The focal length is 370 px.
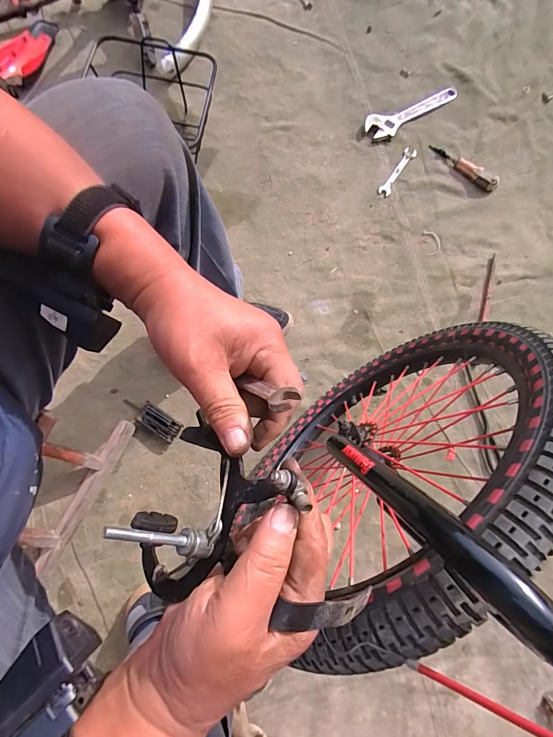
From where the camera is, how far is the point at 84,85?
0.297 m

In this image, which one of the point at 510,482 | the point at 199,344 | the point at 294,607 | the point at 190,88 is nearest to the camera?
the point at 294,607

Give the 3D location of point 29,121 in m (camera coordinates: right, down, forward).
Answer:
(-0.161, -0.161, 0.238)

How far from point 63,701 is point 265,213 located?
833 millimetres

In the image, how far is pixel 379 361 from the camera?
0.664 meters

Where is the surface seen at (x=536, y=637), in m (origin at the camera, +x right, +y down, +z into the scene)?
(0.147, 0.152, 0.206)

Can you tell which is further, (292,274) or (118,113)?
(292,274)

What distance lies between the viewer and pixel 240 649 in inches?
6.62

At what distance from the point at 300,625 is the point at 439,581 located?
0.411 ft

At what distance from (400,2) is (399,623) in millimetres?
1275

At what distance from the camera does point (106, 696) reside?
197 mm

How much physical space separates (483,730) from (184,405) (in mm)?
798

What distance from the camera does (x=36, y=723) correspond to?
7.15 inches

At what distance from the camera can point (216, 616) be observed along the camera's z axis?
6.80 inches

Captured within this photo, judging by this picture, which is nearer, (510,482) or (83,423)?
(510,482)

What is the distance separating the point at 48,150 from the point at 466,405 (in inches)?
31.26

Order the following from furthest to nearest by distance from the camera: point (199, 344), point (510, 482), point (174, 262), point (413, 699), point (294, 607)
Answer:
point (413, 699) > point (510, 482) > point (174, 262) > point (199, 344) > point (294, 607)

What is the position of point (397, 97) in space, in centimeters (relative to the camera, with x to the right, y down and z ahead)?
(29.1, -65.3, 87.9)

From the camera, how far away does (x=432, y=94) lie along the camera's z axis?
87.2 centimetres

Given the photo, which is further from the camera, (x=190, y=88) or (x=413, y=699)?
(x=190, y=88)

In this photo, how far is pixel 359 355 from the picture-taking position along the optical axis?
779 mm

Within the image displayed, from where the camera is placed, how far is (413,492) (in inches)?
11.30

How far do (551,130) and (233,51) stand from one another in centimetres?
78.9
